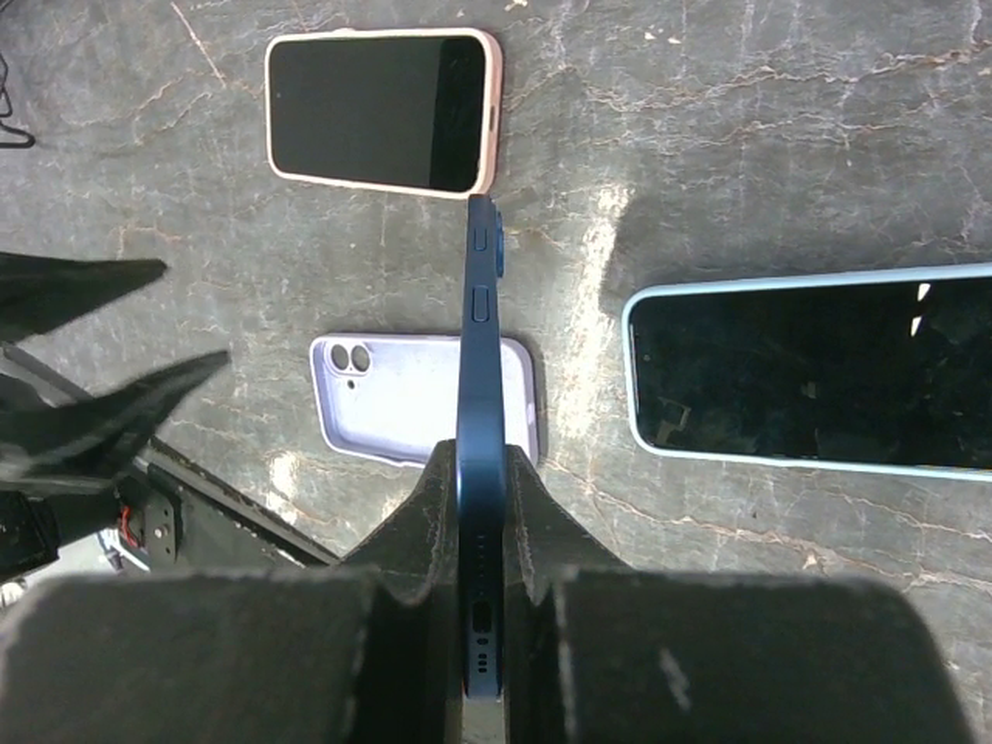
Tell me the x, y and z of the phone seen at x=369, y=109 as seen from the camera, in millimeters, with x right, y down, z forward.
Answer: (-64, -136, 311)
